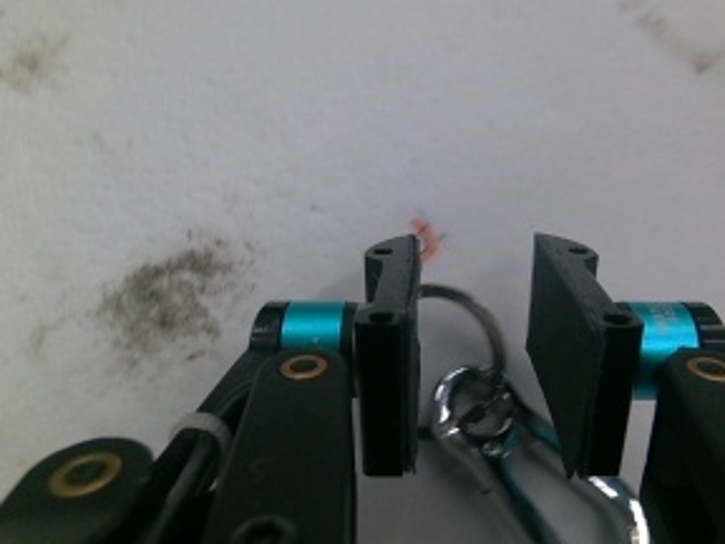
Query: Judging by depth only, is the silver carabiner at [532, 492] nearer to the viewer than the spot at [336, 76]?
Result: yes
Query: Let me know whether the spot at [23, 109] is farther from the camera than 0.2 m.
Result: no
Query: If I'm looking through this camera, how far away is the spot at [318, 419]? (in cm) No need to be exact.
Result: 6 cm
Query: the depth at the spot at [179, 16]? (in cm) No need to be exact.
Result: 15 cm
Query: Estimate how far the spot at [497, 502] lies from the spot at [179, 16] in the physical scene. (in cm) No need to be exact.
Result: 14 cm
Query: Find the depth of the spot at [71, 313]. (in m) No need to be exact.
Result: 0.12 m
